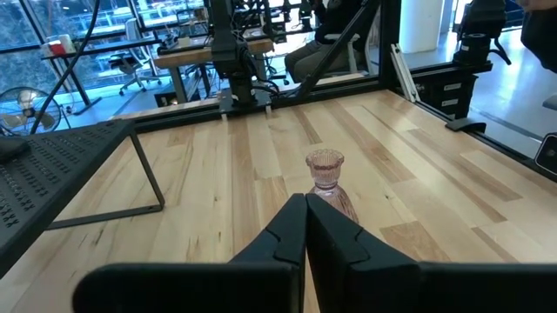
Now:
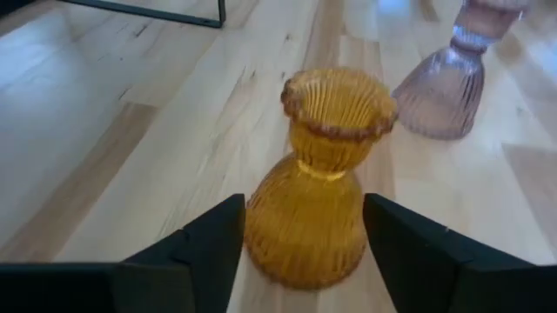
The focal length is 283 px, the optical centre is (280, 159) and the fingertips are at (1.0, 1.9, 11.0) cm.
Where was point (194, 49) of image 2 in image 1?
[147, 235]
